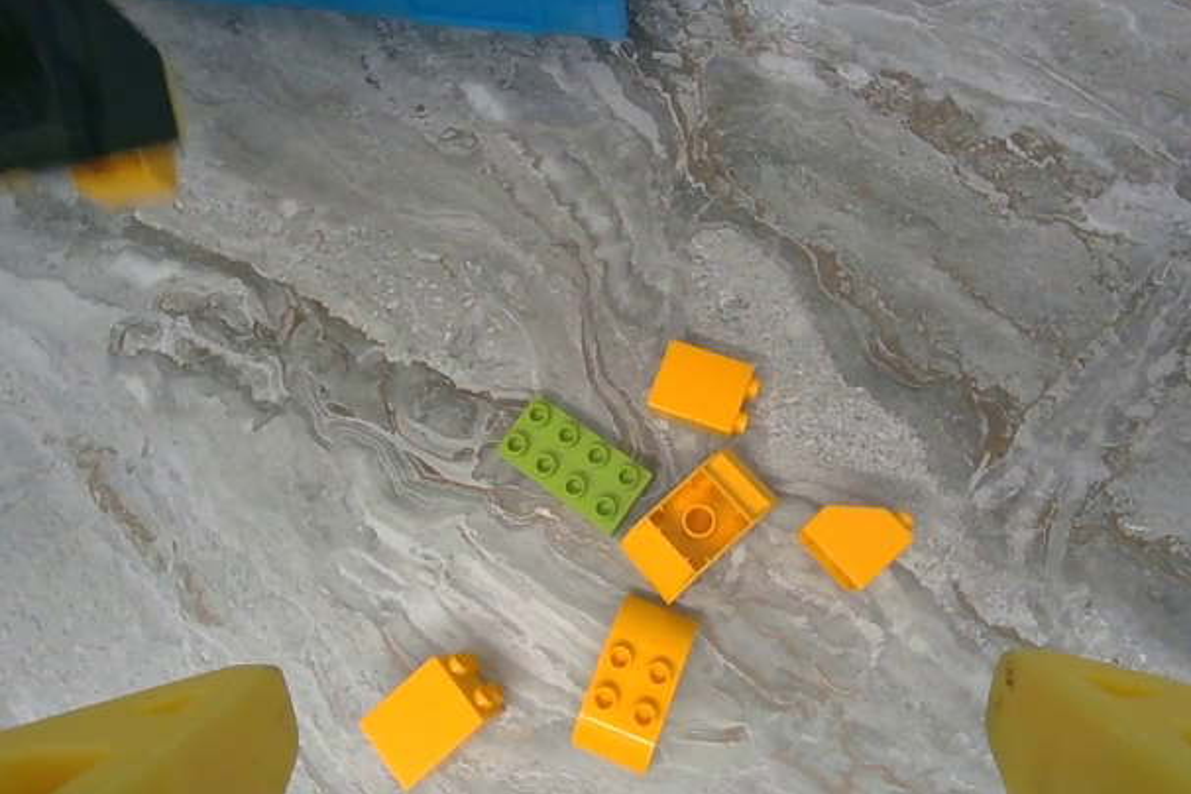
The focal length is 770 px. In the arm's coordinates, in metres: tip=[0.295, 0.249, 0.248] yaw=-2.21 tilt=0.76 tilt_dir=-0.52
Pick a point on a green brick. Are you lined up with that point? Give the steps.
Green brick: pixel (565, 456)
Spot straight below the gripper: (705, 664)
Gap right in the picture ≈ -0.057 m
Gap up in the picture ≈ 0.086 m
Picture right, in the arm's axes = (cos(yaw), sin(yaw)) = (cos(-2.21), sin(-2.21)) = (-0.597, -0.803)
Picture up, in the arm's axes = (-sin(yaw), cos(yaw)) = (0.803, -0.597)
Move = gap right · picture right + gap up · picture up = -0.057 · (-0.597, -0.803) + 0.086 · (0.803, -0.597) = (0.103, -0.006) m
New position = tip + move = (0.295, 0.249) + (0.103, -0.006) = (0.398, 0.243) m
Length of the move = √(0.103² + (-0.006)²) = 0.103 m
Lined up (within 0.02 m)? 0.103 ≥ 0.02, so no
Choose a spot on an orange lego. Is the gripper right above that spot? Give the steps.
Orange lego: pixel (635, 682)
Spot straight below the gripper: (705, 664)
Gap right in the picture ≈ -0.027 m
Gap up in the picture ≈ -0.006 m
Picture right, in the arm's axes = (cos(yaw), sin(yaw)) = (cos(-2.21), sin(-2.21)) = (-0.597, -0.803)
Picture up, in the arm's axes = (-sin(yaw), cos(yaw)) = (0.803, -0.597)
Move = gap right · picture right + gap up · picture up = -0.027 · (-0.597, -0.803) + (-0.006) · (0.803, -0.597) = (0.011, 0.025) m
New position = tip + move = (0.295, 0.249) + (0.011, 0.025) = (0.306, 0.274) m
Length of the move = √(0.011² + 0.025²) = 0.027 m
Lined up (within 0.02 m)? 0.027 ≥ 0.02, so no
